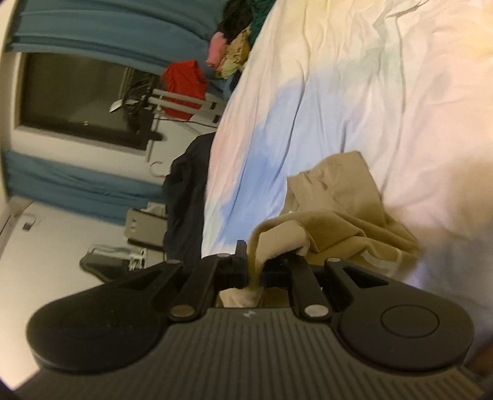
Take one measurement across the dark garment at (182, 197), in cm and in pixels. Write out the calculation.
Actual size ≈ 13.8 cm
Edge pixels: (163, 196), (204, 200)
Apparent size = √((204 - 163)² + (200 - 196)²) = 41 px
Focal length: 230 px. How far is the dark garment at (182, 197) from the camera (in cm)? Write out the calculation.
Depth = focal length × actual size / apparent size = 230 × 13.8 / 41 = 77.4 cm
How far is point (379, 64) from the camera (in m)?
0.255
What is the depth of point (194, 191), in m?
0.735
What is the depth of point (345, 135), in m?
0.300
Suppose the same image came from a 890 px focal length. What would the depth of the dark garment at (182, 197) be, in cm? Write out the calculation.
Depth = focal length × actual size / apparent size = 890 × 13.8 / 41 = 299.6 cm
